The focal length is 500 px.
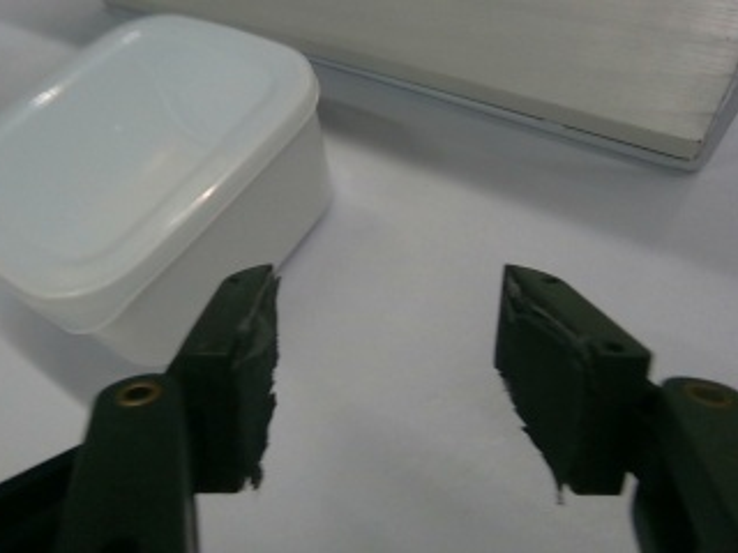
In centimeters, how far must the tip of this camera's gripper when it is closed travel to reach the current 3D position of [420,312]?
8.1

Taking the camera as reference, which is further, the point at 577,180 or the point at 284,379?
the point at 577,180

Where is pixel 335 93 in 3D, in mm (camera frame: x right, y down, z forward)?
(-18, -98, 266)

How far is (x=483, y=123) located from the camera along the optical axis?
0.24 m

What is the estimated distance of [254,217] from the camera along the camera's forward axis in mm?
176

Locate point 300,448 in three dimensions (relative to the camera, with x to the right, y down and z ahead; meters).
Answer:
(-0.023, 0.059, 0.171)

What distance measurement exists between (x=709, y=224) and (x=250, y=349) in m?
0.19

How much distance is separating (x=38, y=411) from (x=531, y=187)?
220 mm

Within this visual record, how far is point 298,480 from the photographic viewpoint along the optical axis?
0.542ft

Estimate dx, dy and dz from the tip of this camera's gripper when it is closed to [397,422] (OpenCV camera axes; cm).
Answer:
(0.6, 4.3, 5.9)

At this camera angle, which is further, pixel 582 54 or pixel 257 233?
pixel 582 54

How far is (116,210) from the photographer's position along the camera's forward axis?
0.15 metres

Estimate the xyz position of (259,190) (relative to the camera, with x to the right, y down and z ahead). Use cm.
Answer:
(-3.8, -3.0, 17.1)

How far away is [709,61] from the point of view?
0.727ft

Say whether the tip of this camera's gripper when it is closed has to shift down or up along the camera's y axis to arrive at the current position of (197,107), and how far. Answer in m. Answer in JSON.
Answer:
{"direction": "up", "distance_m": 0.066}

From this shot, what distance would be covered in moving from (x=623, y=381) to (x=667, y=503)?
0.02m

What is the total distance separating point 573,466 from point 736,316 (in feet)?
0.46

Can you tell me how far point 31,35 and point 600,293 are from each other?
0.40 m

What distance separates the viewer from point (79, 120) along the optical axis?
178 millimetres

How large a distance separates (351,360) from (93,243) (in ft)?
0.31

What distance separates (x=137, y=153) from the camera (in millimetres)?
164

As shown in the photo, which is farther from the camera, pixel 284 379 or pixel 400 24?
pixel 400 24

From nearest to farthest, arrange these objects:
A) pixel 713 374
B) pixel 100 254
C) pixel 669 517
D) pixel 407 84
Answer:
pixel 669 517 → pixel 100 254 → pixel 713 374 → pixel 407 84

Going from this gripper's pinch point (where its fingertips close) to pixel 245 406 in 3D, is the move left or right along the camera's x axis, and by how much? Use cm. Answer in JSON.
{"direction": "left", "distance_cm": 2.2}

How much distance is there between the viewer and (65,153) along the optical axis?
0.555 ft

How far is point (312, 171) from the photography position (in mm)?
195

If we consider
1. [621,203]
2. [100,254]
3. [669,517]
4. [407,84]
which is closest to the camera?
[669,517]
